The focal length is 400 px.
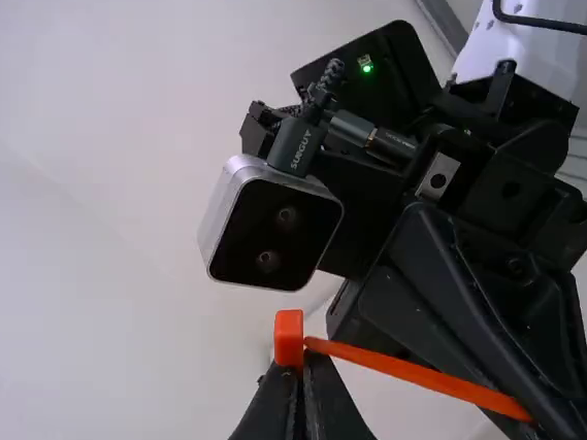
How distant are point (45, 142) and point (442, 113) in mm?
810

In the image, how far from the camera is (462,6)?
0.776 metres

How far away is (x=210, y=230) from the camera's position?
142 millimetres

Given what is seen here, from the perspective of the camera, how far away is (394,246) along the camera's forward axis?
0.468 feet

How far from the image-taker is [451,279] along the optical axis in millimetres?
116

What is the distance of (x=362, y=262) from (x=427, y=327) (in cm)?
5.0

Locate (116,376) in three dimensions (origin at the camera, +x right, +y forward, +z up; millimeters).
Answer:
(-254, 576, -225)

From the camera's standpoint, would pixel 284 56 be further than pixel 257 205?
Yes

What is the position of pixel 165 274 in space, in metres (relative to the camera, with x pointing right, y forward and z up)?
(-0.287, 0.909, -0.123)

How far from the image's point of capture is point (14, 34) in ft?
2.378

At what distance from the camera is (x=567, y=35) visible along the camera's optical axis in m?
0.244

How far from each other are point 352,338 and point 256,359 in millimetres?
839

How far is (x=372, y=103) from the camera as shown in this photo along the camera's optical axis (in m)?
0.212

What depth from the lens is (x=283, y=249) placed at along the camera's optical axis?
14.3cm

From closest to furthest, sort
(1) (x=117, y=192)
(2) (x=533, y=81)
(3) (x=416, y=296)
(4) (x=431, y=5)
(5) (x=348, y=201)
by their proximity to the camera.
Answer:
1. (3) (x=416, y=296)
2. (5) (x=348, y=201)
3. (2) (x=533, y=81)
4. (4) (x=431, y=5)
5. (1) (x=117, y=192)

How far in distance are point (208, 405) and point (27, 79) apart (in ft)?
2.230

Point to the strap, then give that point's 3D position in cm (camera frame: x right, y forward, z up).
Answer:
(415, 376), at (2.8, 9.1, -3.6)

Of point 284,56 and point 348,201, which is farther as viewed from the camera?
point 284,56
